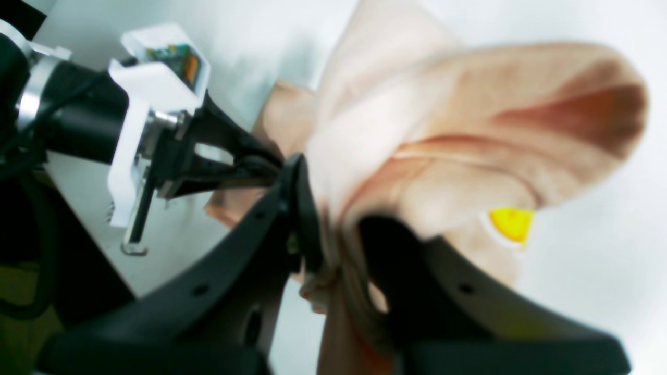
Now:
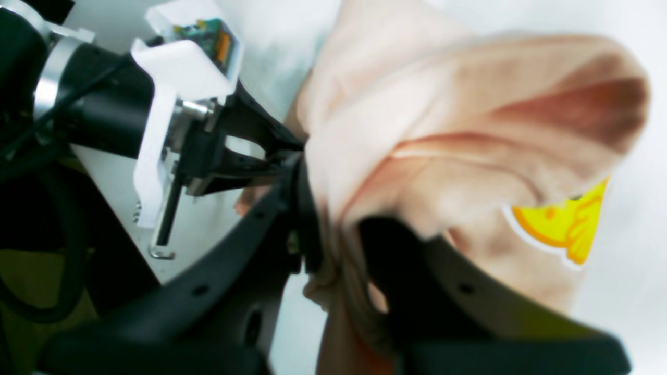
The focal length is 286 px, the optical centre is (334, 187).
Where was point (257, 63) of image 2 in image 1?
[226, 78]
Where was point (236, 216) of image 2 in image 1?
[206, 217]
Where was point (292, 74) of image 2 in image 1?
[259, 88]
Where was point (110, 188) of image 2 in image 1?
[79, 195]
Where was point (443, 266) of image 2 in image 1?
on the gripper
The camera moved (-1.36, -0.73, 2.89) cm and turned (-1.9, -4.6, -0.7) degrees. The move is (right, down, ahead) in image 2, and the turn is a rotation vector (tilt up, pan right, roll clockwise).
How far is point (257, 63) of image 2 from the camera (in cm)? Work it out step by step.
In image 1: (226, 78)
Lens distortion: small
Without the rotation = (226, 78) rotated by (1.9, 4.6, 0.7) degrees = (252, 69)
Shift in y = 69 - 63 = 6 px, too small to triangulate
Depth ≈ 30.4 cm
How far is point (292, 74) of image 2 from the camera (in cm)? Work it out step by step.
In image 1: (259, 88)
Lens distortion: small
Without the rotation = (259, 88) rotated by (1.9, 4.6, 0.7) degrees = (284, 78)
Shift in x = 284 - 292 = -8 px, too small to triangulate
Depth ≈ 28.5 cm
